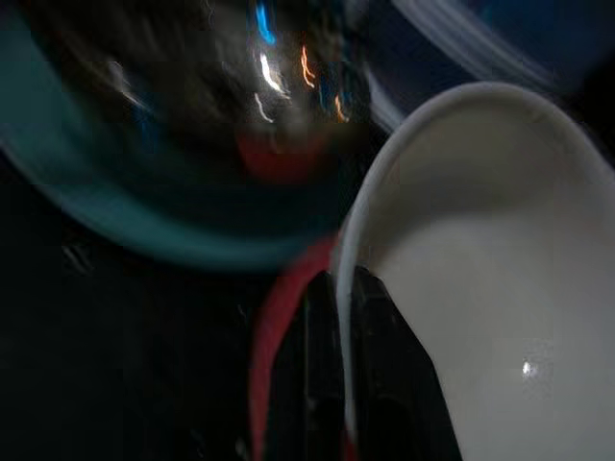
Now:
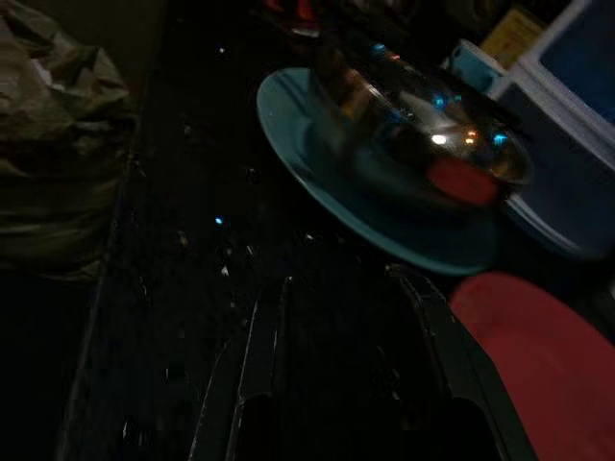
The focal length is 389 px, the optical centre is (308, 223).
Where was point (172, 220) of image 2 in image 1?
out of view
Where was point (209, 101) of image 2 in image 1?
out of view
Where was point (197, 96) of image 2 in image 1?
out of view
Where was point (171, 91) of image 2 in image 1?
out of view
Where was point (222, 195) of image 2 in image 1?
out of view
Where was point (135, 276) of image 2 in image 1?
out of view
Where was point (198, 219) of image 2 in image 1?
out of view
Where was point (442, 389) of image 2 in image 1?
on the gripper
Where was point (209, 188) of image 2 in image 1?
out of view
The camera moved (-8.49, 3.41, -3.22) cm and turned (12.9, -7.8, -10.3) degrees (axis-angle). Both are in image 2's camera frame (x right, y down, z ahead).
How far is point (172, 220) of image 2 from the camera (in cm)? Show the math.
Match in image 1: out of view, so can't triangulate
Estimated depth ≈ 20.9 cm
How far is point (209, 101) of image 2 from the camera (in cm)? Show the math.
Match in image 1: out of view, so can't triangulate
Estimated depth ≈ 30.9 cm
